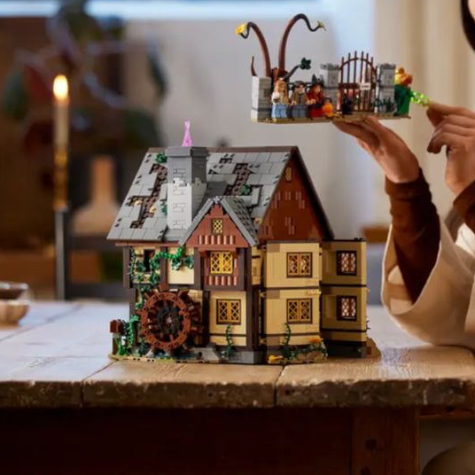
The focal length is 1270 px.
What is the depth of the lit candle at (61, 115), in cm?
502.0
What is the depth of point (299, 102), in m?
1.937
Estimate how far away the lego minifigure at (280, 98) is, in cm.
193.8
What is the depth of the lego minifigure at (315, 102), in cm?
193.1
